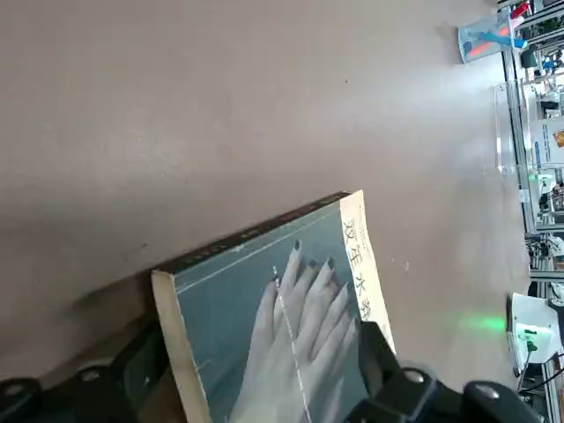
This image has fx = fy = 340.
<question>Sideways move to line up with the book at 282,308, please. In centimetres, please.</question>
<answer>0.7 cm right</answer>
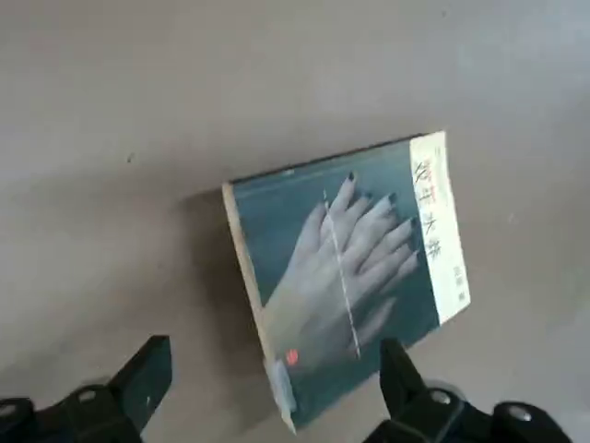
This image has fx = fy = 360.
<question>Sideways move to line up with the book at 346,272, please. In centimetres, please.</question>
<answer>4.1 cm right</answer>
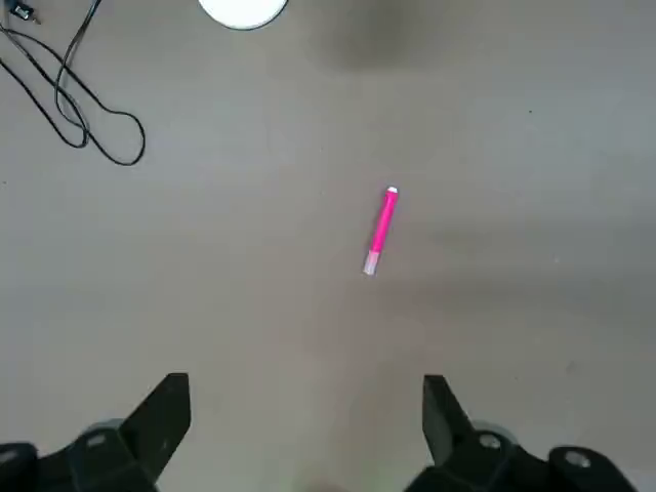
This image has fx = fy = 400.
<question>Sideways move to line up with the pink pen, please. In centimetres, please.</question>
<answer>7.4 cm right</answer>
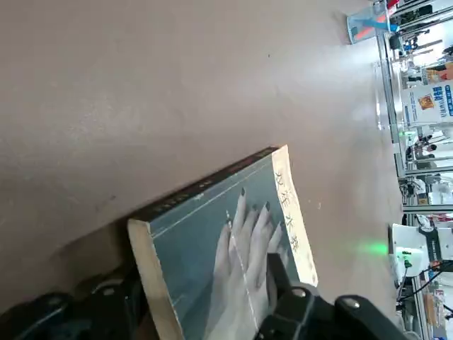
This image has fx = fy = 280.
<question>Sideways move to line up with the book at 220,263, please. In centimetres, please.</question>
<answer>0.4 cm right</answer>
